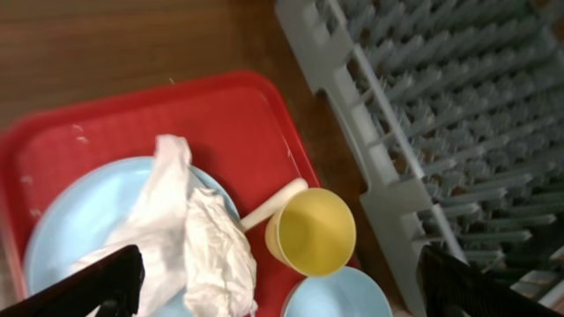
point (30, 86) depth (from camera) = 298 mm
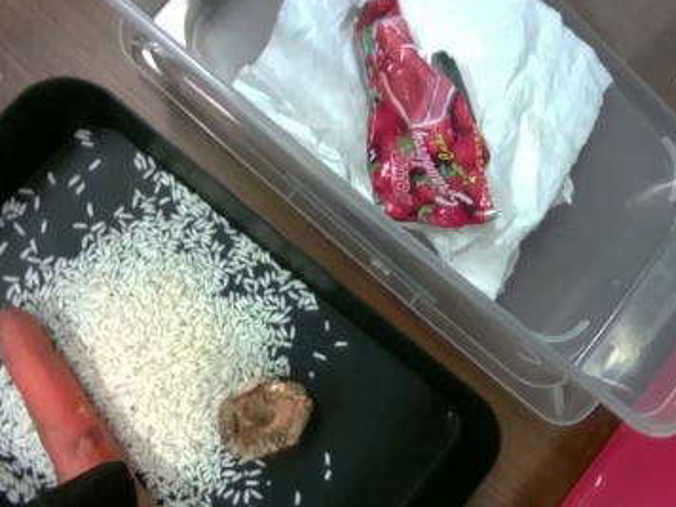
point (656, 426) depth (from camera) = 229 mm
